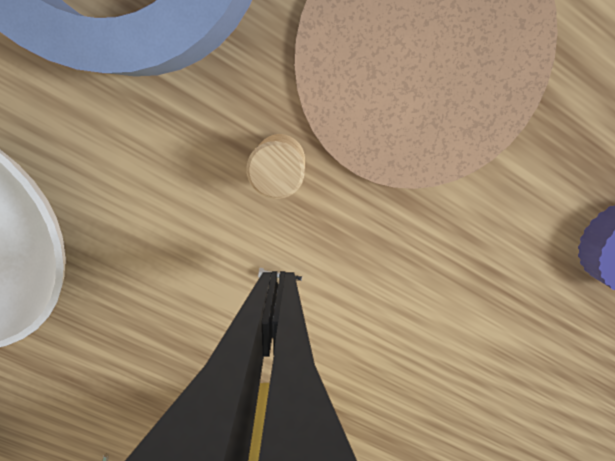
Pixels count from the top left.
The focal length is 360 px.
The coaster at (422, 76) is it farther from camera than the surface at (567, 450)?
No.
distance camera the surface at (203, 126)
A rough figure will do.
The distance from the camera to the surface at (203, 126) comes out to 6 inches.
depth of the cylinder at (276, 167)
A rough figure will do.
The range from the camera to the cylinder at (276, 167) is 5 inches.
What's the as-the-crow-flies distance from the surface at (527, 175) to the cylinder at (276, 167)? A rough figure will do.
Between the surface at (527, 175) and the cylinder at (276, 167), the distance is 5 inches.
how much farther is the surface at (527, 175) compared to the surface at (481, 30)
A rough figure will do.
Relative to the surface at (481, 30), the surface at (527, 175) is further back by 1 inch.
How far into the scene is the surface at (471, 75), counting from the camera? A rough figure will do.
From the lens, the surface at (471, 75) is about 6 inches away.
